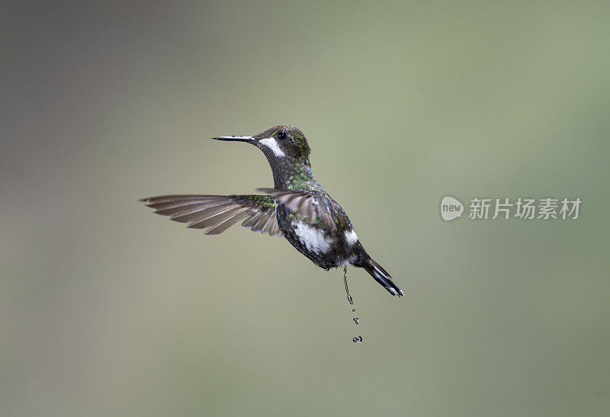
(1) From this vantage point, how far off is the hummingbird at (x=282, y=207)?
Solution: 23.9 cm
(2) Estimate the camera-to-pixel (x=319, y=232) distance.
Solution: 23.5 cm
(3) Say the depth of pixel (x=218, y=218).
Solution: 25.1 cm
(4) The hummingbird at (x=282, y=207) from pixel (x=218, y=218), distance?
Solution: 2.3 cm
